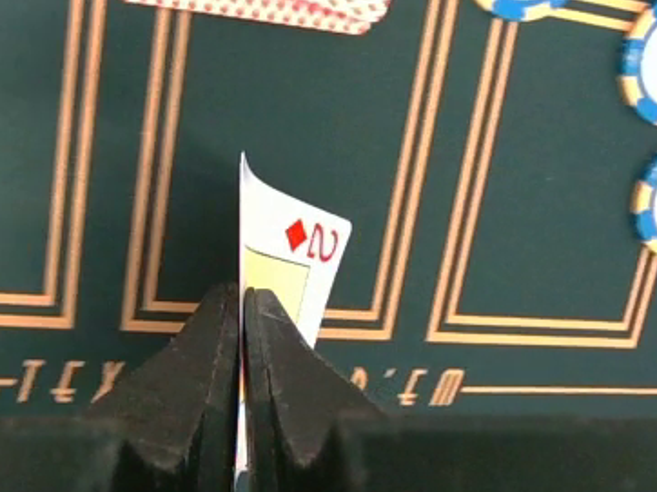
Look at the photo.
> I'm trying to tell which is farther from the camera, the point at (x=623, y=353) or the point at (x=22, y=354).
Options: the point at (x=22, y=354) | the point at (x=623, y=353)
the point at (x=623, y=353)
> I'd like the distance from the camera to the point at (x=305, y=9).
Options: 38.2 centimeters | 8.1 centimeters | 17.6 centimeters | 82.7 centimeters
17.6 centimeters
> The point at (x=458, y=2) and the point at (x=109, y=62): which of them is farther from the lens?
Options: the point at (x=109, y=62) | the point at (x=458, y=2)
the point at (x=458, y=2)
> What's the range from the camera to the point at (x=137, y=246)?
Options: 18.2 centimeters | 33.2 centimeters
18.2 centimeters
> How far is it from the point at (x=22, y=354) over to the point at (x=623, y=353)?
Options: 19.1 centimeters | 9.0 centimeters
19.1 centimeters
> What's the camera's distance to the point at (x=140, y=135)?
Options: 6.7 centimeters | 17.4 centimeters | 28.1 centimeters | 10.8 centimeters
17.4 centimeters
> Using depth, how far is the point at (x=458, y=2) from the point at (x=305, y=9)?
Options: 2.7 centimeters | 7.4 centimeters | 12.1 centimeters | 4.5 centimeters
4.5 centimeters
